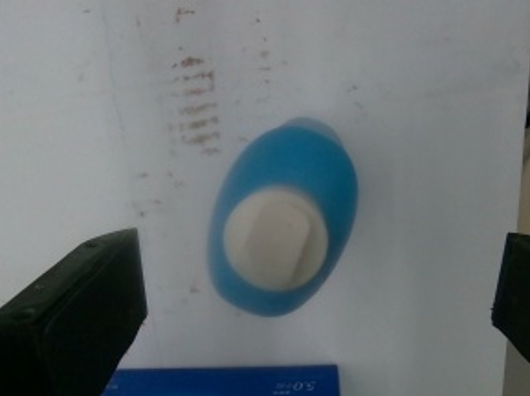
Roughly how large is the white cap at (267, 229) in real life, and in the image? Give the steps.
True size ~ 3.2 cm
Endpoints: (240, 203), (313, 275)
Apparent size = sqrt((313 - 240)**2 + (275 - 203)**2) = 103 px
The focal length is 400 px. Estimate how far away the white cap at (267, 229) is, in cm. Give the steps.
Distance from the camera = focal length * true size / apparent size = 400 * 3.2 / 103 = 12.4 cm
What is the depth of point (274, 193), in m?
0.124
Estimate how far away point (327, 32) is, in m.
0.292
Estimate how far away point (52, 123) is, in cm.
31.1
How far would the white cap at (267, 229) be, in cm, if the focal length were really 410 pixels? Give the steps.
Distance from the camera = focal length * true size / apparent size = 410 * 3.2 / 103 = 12.7 cm
